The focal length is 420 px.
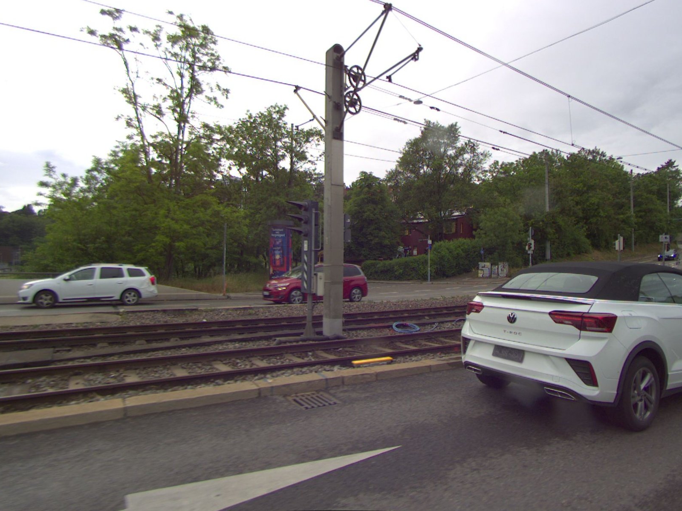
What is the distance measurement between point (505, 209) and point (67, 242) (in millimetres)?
34803

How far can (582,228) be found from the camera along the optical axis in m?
54.2

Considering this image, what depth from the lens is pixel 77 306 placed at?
15.0 m

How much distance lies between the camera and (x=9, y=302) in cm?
1602

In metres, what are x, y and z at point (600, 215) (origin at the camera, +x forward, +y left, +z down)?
(50.67, -31.23, -4.59)

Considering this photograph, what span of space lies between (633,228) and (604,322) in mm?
69492

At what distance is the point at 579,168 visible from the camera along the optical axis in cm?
5203

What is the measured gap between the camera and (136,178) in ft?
68.3

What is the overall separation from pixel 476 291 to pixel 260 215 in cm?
2854

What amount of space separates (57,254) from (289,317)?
44.4ft

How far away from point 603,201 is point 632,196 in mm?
19099

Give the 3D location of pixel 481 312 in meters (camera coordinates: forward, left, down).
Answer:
(3.50, -1.17, 0.46)

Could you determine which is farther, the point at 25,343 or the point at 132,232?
the point at 132,232

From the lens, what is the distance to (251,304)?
16548 millimetres

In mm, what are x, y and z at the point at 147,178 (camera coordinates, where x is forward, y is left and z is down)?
(24106, 11126, -4239)

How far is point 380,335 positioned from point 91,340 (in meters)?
5.76

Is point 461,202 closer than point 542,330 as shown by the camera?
No

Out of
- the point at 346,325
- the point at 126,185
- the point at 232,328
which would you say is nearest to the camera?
the point at 232,328

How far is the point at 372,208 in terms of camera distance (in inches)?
1889

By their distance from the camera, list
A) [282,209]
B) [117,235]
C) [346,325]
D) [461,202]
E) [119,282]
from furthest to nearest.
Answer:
1. [461,202]
2. [282,209]
3. [117,235]
4. [119,282]
5. [346,325]

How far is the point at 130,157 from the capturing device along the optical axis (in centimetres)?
2132

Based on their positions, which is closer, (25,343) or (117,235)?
(25,343)

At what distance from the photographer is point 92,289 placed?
596 inches
